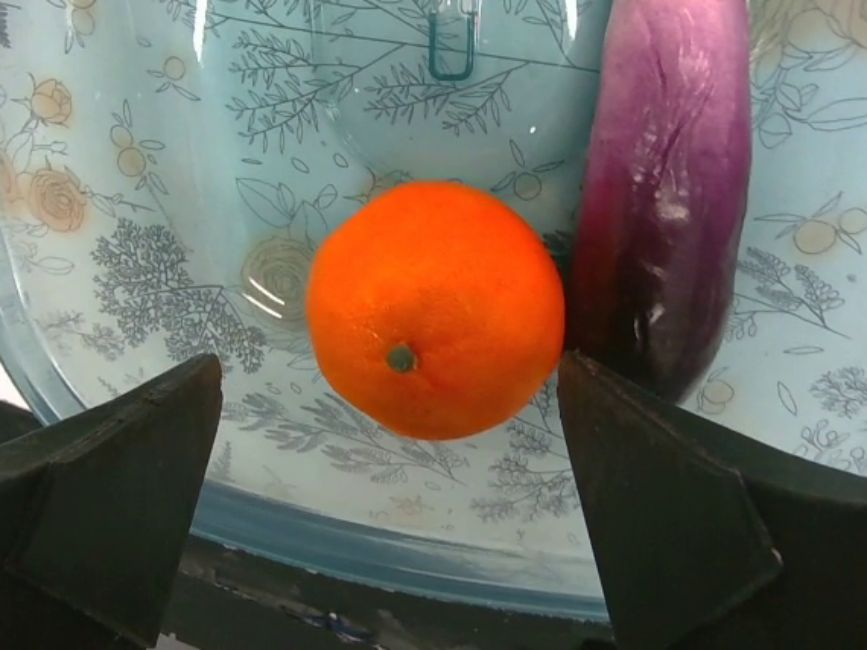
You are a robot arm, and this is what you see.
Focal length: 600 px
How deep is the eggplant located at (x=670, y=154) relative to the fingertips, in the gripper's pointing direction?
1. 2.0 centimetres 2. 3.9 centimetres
2
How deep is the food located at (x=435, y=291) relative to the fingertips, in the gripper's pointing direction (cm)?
1.3 centimetres
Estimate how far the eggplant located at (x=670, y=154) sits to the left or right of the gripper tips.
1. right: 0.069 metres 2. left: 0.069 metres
1
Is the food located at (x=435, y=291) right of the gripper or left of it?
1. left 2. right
2
